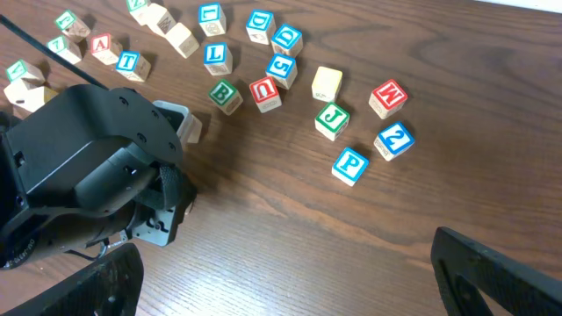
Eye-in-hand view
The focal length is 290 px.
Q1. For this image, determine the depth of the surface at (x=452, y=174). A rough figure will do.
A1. 32 cm.

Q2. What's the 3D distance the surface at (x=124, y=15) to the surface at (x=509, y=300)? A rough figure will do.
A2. 57 cm.

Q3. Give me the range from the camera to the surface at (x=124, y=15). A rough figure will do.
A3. 47 cm.

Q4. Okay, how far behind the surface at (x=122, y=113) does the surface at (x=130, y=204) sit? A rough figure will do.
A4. 7 cm.

